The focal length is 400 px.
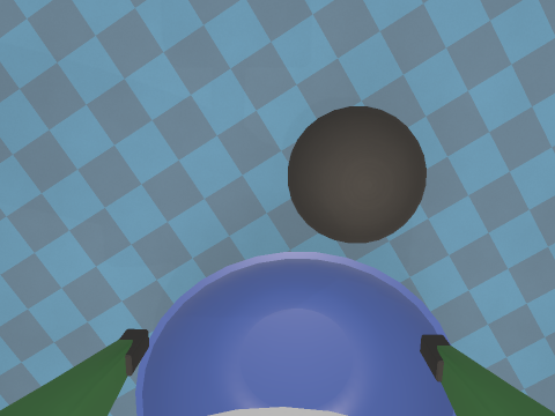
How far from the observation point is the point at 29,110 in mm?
194

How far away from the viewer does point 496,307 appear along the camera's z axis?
0.208 metres

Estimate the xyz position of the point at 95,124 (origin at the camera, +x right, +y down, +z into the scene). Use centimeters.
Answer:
(-8.7, -4.0, 19.5)

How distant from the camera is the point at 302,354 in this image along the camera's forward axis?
211 millimetres

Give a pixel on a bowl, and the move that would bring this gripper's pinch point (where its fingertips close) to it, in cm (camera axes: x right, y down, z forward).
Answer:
[293,342], offset (0.6, 2.3, 6.6)

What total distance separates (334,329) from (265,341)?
0.037 m

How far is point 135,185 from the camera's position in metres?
0.200

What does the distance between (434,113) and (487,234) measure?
0.067 metres

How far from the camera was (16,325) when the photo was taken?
21.6 cm

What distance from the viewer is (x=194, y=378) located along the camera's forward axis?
20.4 cm

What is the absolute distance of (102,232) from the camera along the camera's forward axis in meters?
0.205

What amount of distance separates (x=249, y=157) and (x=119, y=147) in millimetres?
63

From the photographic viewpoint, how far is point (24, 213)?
0.204 metres

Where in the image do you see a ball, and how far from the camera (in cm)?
[356,175], 14.0 cm

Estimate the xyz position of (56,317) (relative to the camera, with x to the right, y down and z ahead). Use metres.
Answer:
(-0.117, 0.058, 0.215)

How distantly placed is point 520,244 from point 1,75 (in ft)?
0.870
